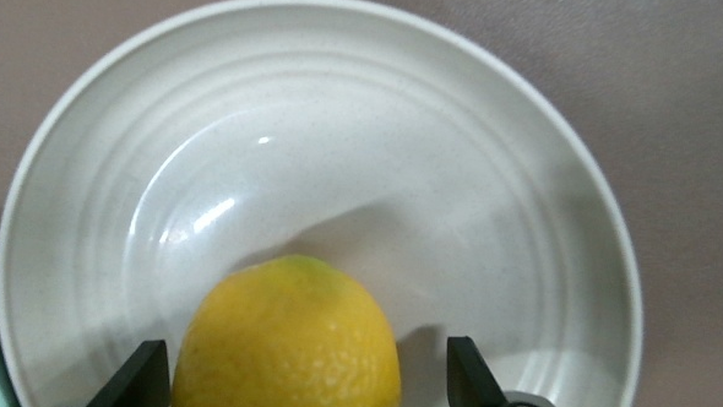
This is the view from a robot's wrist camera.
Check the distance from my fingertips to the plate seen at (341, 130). 76 mm
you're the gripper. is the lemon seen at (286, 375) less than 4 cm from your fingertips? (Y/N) N
